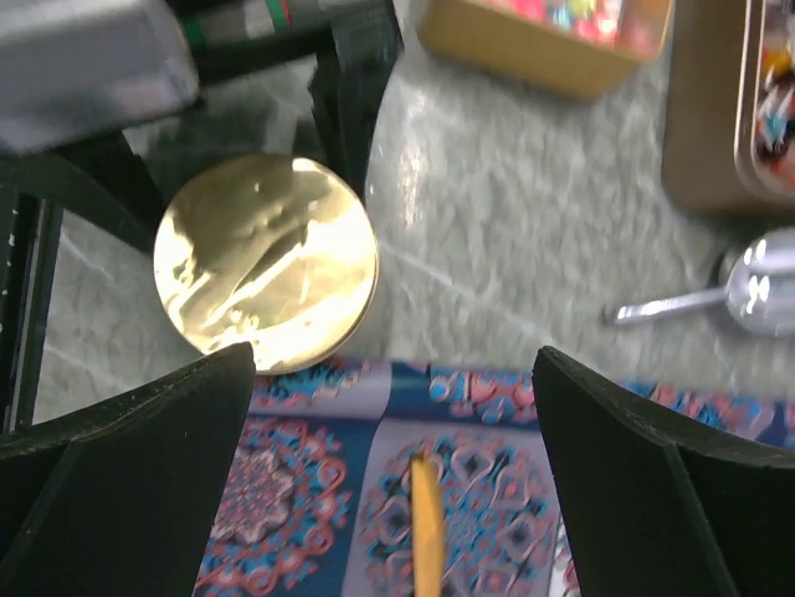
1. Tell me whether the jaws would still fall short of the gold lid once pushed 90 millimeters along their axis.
no
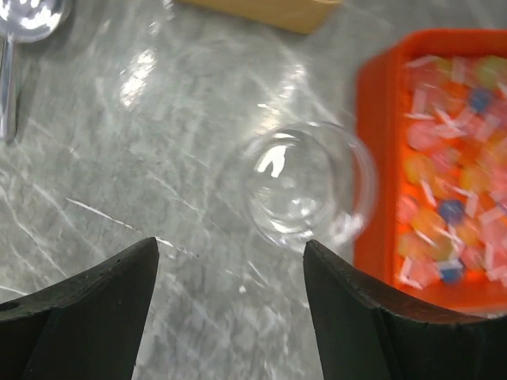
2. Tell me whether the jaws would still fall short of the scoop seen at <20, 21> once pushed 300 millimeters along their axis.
no
